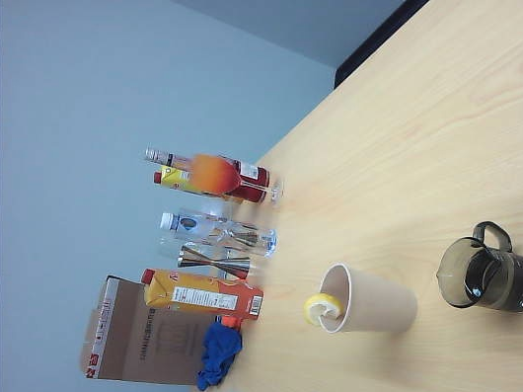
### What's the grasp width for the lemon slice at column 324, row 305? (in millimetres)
28

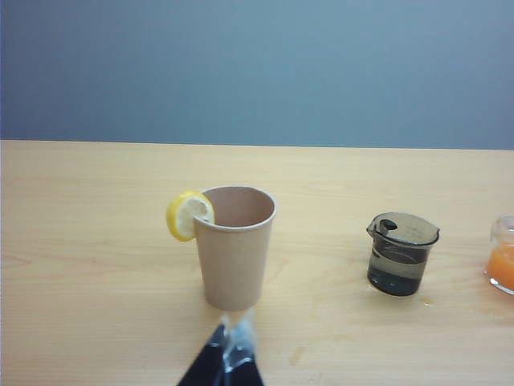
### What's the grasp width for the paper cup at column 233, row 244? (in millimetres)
60

